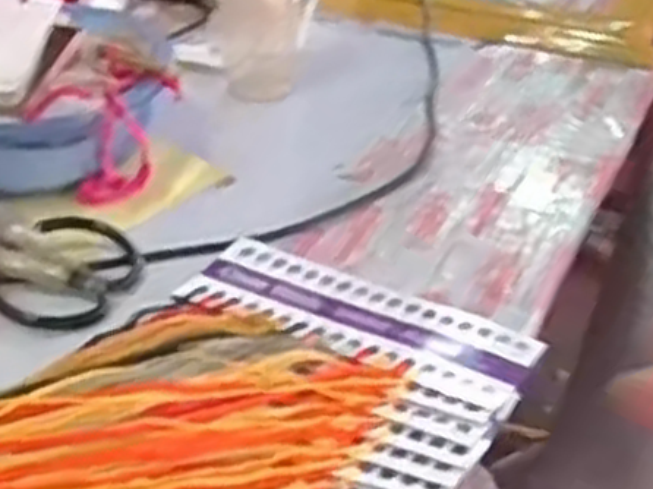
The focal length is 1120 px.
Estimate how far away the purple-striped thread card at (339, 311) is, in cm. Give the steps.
Edge pixels: (207, 265), (526, 378)
Real size: about 23.1 cm
Apparent size = sqrt((526 - 207)^2 + (378 - 265)^2) = 338 px
Depth = focal length * real size / apparent size = 1120 * 23.1 / 338 = 76.5 cm
